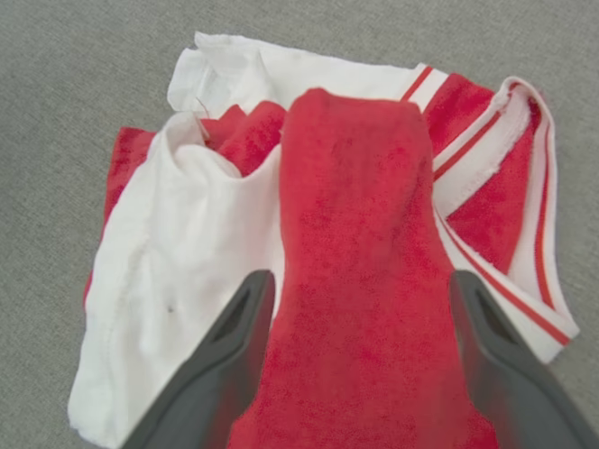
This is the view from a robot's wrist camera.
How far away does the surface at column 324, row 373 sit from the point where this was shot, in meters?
0.123 m
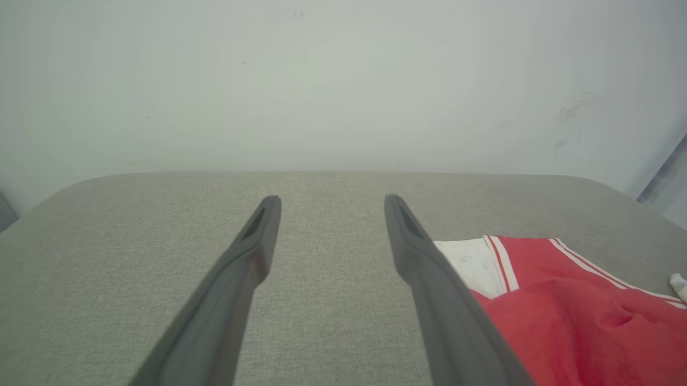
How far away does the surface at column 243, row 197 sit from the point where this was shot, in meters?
0.390 m
